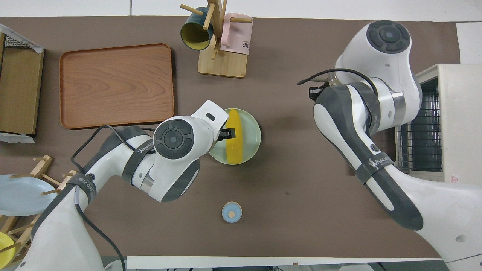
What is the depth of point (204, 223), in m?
0.822
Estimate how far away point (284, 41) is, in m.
0.883
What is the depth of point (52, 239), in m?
0.354
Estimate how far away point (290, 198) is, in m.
0.838
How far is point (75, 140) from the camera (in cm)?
84.7
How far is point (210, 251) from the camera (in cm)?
81.7
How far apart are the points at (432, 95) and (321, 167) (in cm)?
41.9
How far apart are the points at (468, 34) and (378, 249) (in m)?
0.794
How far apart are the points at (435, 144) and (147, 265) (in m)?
0.984
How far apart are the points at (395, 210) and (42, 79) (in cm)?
106.2
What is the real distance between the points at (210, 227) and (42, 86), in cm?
73.2
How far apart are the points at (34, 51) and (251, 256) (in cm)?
97.8
